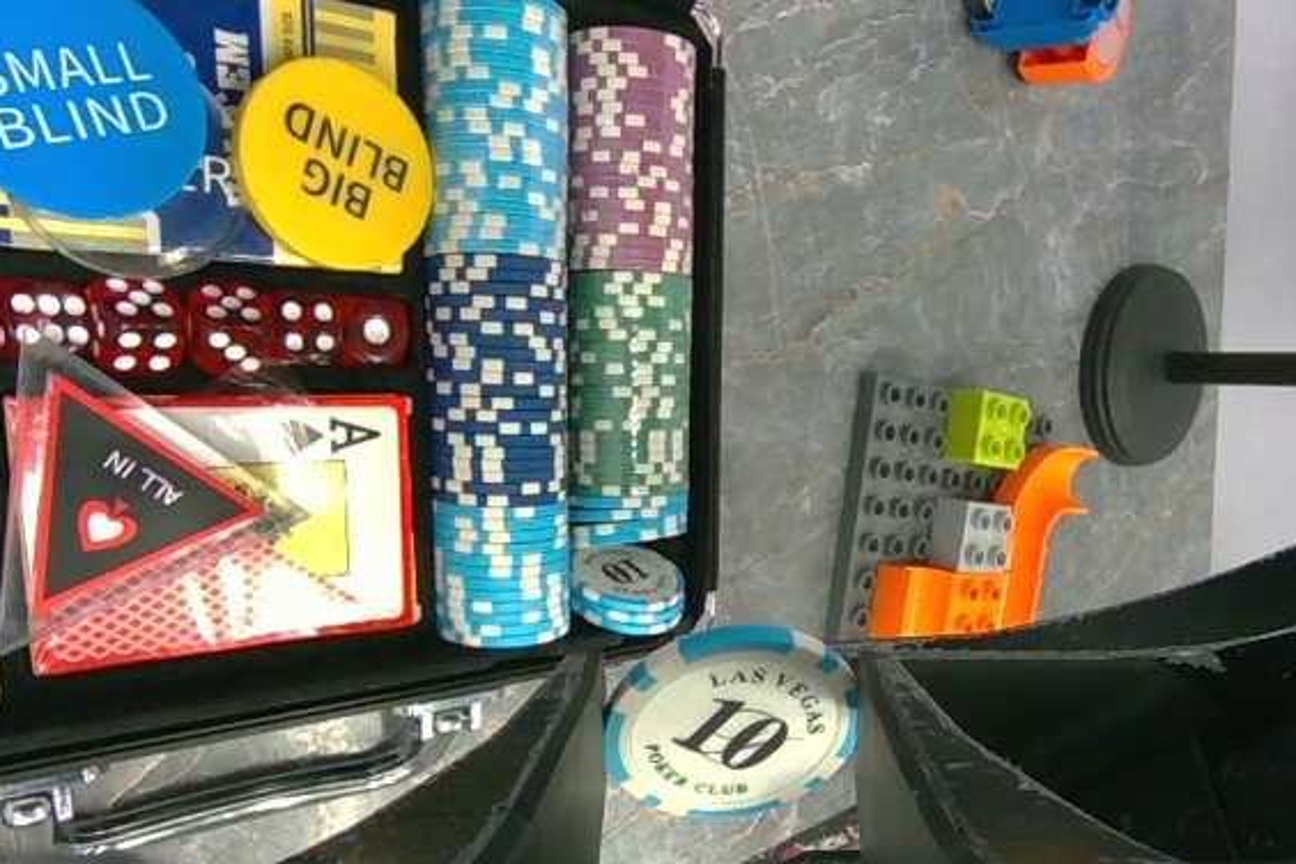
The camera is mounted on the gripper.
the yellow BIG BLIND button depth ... 24 cm.
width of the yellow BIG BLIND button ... 5 cm.
